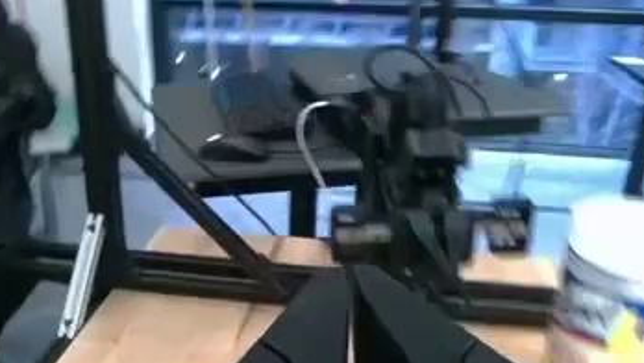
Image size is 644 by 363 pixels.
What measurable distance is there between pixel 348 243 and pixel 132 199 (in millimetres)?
390

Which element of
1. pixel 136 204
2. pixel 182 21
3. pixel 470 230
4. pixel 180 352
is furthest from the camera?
pixel 182 21

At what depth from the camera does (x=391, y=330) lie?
0.256 feet

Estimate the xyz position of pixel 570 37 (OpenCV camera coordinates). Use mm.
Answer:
(1394, -805, 3418)

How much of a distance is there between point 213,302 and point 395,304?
0.725 metres

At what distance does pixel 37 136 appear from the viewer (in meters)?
1.624

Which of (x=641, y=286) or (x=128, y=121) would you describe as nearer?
(x=641, y=286)

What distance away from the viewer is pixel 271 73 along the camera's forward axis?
5.143 feet

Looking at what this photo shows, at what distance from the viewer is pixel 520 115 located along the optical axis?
3.893 feet

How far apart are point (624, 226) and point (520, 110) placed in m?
0.690

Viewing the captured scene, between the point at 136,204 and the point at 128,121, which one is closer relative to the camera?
the point at 128,121

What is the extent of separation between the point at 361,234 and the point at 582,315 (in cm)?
21.9

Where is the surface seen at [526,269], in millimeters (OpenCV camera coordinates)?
(296, 128, 881)

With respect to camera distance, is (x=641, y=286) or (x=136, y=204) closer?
(x=641, y=286)

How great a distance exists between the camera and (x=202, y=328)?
2.392ft

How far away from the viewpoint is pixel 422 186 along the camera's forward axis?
1.743ft

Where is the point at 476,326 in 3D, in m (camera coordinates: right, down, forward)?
(0.194, 0.184, 0.763)

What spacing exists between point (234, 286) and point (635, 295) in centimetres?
47.7

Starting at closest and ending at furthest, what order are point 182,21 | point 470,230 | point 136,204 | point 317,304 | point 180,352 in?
point 317,304, point 470,230, point 180,352, point 136,204, point 182,21

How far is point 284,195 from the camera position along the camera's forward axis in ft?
3.715

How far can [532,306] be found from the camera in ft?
2.581

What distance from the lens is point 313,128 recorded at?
4.043 feet

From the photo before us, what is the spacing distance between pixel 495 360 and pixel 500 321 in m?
0.750
